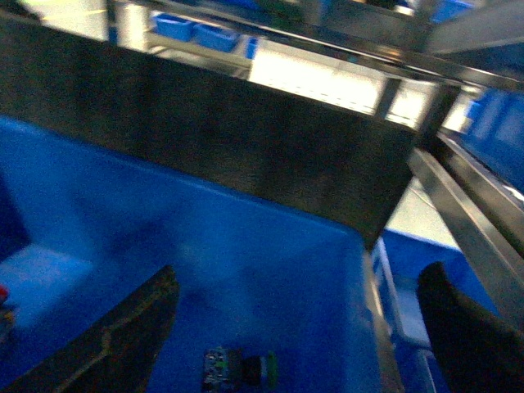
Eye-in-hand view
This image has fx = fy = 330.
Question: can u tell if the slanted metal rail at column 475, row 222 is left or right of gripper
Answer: Right

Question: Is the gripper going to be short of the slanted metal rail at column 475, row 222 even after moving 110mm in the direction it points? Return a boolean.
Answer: True

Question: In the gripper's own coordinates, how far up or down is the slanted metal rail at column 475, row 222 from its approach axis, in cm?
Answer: 13.6cm down

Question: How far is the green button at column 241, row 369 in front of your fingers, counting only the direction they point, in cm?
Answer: 12.4cm

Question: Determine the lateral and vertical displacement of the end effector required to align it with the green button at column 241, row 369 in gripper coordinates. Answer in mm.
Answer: 36mm to the left, 238mm down

